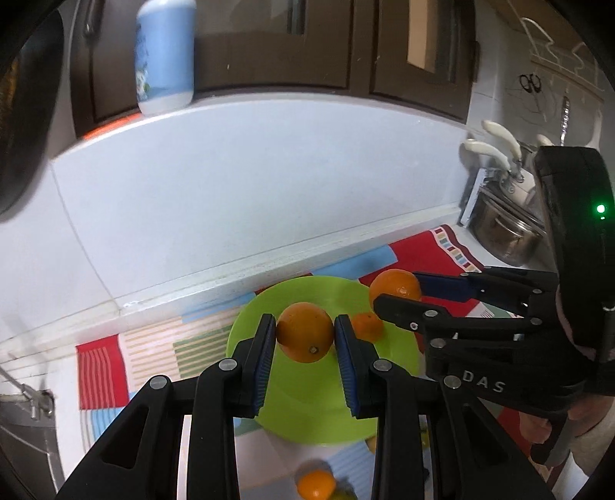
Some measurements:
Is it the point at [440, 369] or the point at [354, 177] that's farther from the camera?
the point at [354, 177]
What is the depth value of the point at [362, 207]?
about 0.338 metres
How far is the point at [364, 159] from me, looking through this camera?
about 0.281 metres
